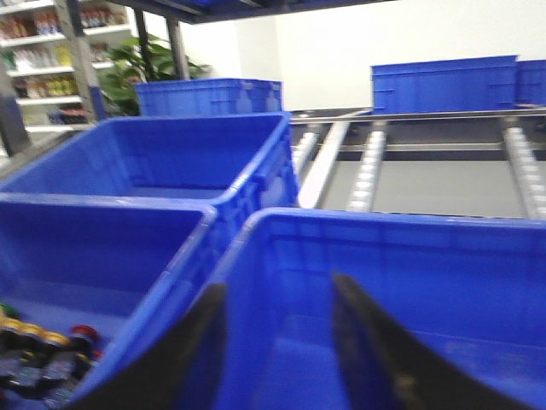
Input: Measure the straight-line distance from pixel (x=382, y=219) to pixel (x=486, y=98). I need it in centimetres.
Output: 98.4 cm
Input: How far is pixel (x=382, y=219) from me, looking through this camera, in centimetres?
Output: 42.9 cm
Input: How far back from pixel (x=182, y=144) is pixel (x=486, y=98) along the optical axis, in centimetres?
Output: 36.2 cm
Input: If I drew a straight line from pixel (x=182, y=144) to pixel (x=258, y=340), how long would it be, in centimetres?
Output: 50.5 cm
Input: What's the difference between how far pixel (x=19, y=137) is and how far pixel (x=258, y=340) is from the camera, in centimetres?
Output: 76.6 cm
Input: Could you estimate how far pixel (x=356, y=295) is from the camera, in centimetres?
Output: 10.4 cm
